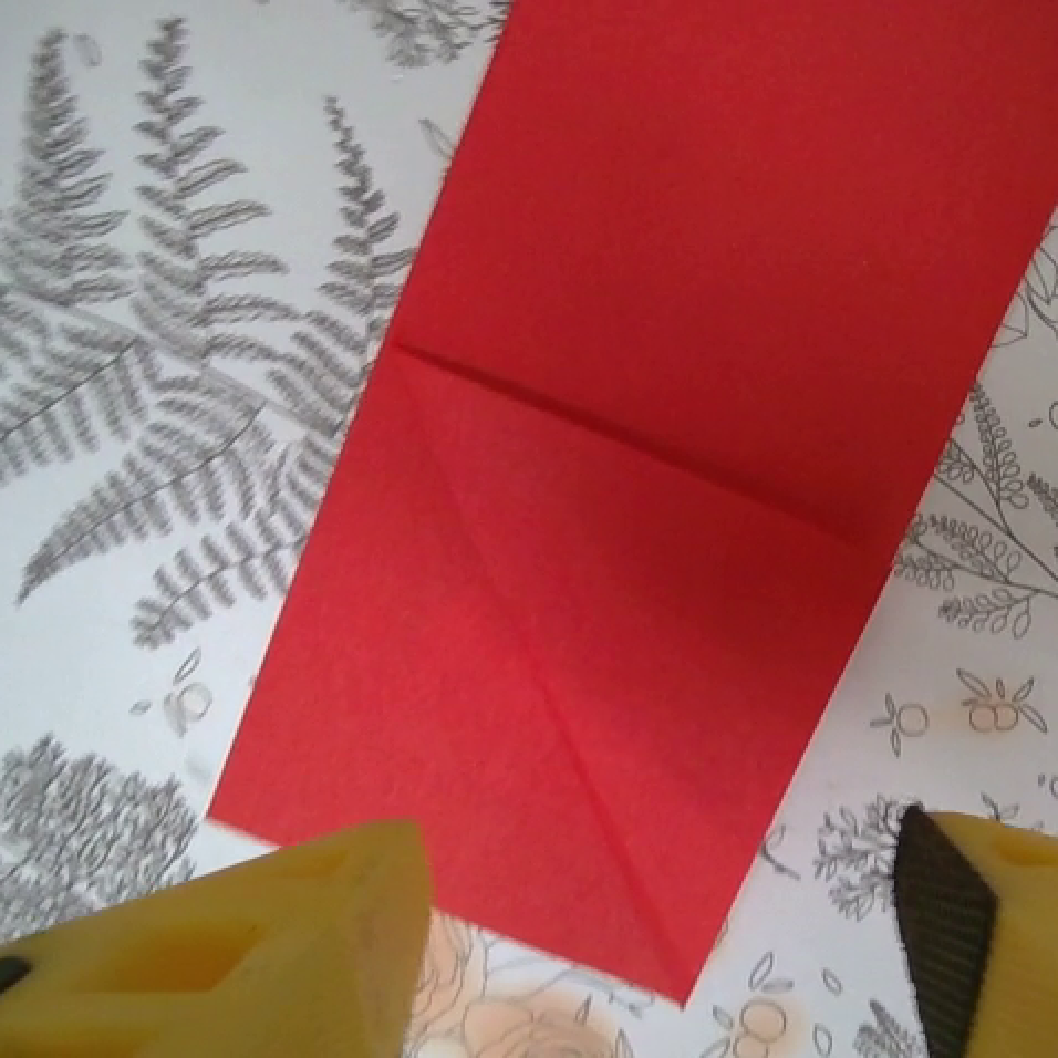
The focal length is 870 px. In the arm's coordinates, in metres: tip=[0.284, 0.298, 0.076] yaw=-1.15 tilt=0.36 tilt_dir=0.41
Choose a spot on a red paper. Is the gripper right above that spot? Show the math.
Red paper: at (735, 226)
Spot straight below the gripper: (661, 698)
Gap right in the picture ≈ 0.014 m
Gap up in the picture ≈ 0.081 m
Picture right, in the arm's axes = (cos(yaw), sin(yaw)) = (cos(-1.15), sin(-1.15)) = (0.408, -0.913)
Picture up, in the arm's axes = (-sin(yaw), cos(yaw)) = (0.913, 0.408)
Move = gap right × picture right + gap up × picture up = 0.014 × (0.408, -0.913) + 0.081 × (0.913, 0.408) = (0.080, 0.020) m
New position = tip + move = (0.284, 0.298) + (0.080, 0.020) = (0.364, 0.318) m
Distance to move = √(0.080² + 0.020²) = 0.082 m
Lined up (within 0.02 m)? 0.082 ≥ 0.02, so no
